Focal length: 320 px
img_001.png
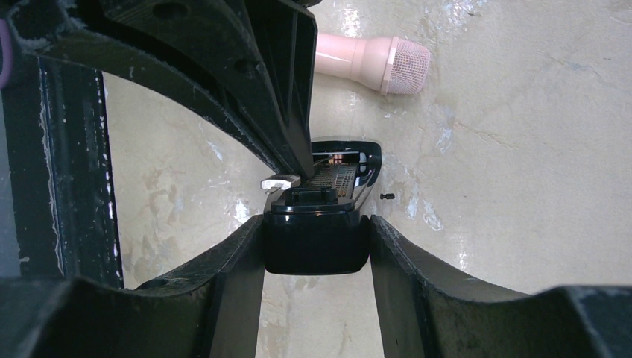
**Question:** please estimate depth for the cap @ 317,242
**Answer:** The camera is 125mm from the cap @ 317,242.

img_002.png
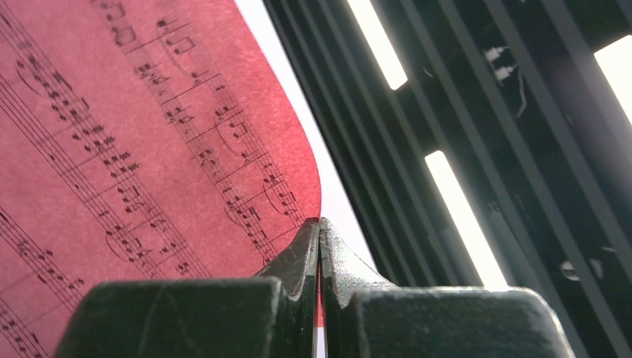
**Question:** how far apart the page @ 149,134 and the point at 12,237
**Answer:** I'd say 79mm.

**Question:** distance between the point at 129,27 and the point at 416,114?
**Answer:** Somewhere around 1484mm.

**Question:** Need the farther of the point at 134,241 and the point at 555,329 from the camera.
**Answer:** The point at 134,241 is further away.

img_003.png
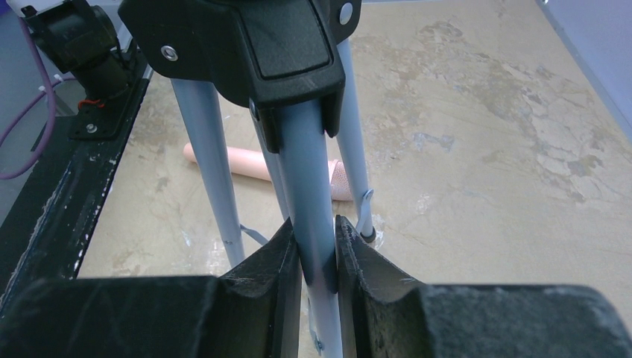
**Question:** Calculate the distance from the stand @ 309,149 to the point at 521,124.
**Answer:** I'd say 474mm.

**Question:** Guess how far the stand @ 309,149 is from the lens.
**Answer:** I'd estimate 89mm.

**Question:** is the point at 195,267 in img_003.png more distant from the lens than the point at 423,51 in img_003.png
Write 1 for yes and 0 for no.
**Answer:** 0

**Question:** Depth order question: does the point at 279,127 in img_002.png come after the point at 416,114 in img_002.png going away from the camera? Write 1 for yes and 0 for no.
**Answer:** 0

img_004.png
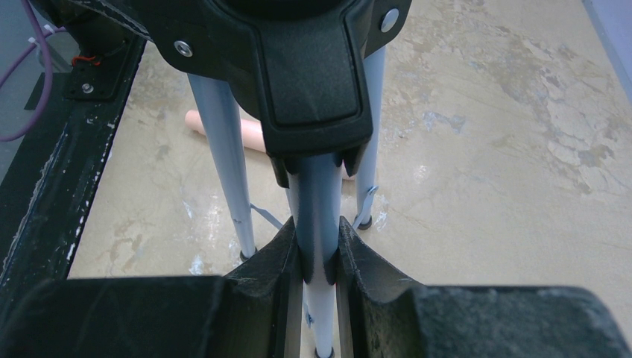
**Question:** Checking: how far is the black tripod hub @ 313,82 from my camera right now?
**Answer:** About 74mm.

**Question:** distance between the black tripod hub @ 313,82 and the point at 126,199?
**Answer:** They're about 393mm apart.

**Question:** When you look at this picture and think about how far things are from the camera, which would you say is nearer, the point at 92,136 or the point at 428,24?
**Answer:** I'd say the point at 92,136.

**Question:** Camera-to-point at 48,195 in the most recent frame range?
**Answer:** 384mm, roughly.

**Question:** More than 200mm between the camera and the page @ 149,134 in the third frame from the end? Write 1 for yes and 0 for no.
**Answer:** 0

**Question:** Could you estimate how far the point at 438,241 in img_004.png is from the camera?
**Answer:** About 365mm from the camera.

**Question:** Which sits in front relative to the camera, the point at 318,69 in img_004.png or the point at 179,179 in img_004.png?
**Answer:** The point at 318,69 in img_004.png is closer.

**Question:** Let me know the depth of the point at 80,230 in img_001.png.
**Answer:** Maybe 345mm.

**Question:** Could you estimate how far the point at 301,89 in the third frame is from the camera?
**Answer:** 77mm from the camera.

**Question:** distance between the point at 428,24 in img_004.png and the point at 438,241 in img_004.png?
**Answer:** 351mm or so.

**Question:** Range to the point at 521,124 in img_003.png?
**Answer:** 458mm.

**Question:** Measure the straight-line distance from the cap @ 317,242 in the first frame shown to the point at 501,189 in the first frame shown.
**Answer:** Looks like 248mm.

